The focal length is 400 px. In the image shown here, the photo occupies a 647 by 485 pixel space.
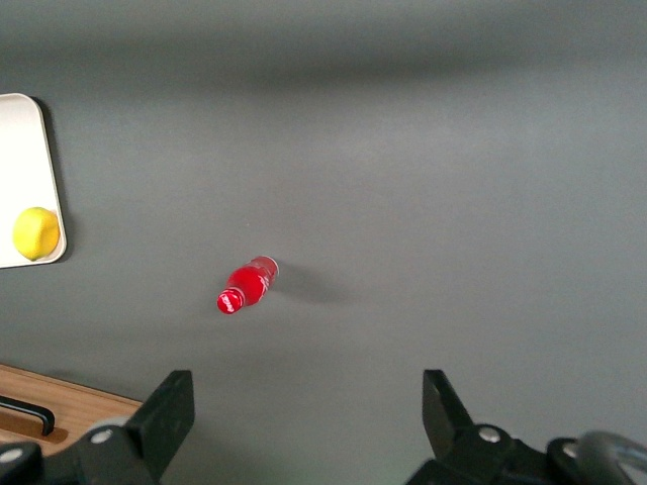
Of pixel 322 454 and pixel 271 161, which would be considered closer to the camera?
pixel 271 161

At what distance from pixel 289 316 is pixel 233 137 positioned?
0.296 metres

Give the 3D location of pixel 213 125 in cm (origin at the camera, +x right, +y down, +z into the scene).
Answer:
(-17.7, -17.4, 61.4)

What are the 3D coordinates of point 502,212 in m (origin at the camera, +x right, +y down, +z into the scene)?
(0.266, -0.041, 0.617)

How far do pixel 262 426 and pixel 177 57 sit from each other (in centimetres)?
60.7

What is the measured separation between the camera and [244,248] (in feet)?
2.097

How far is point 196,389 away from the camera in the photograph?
2.215 feet

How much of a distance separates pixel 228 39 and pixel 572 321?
68.6 cm

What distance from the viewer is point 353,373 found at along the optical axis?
0.662 m

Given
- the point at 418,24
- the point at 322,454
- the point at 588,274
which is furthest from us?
the point at 322,454

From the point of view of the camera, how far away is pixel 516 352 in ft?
2.142

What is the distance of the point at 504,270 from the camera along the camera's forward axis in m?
0.630

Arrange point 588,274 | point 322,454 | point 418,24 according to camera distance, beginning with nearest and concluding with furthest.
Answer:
point 418,24
point 588,274
point 322,454

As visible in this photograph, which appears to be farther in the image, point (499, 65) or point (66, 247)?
point (66, 247)

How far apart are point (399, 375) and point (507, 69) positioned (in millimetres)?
500

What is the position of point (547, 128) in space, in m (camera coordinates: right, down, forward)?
(0.323, -0.165, 0.599)

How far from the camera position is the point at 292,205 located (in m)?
0.629

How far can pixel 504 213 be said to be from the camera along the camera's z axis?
617 millimetres

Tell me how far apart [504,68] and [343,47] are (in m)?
0.238

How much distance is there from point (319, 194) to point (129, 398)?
46.7cm

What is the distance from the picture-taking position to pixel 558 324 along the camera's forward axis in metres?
0.644

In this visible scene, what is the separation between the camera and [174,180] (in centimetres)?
62.9
